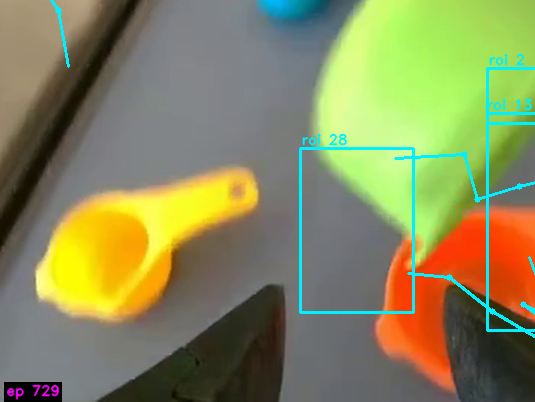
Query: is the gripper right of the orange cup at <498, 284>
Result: nope
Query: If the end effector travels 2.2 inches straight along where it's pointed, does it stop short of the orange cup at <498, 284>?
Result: yep
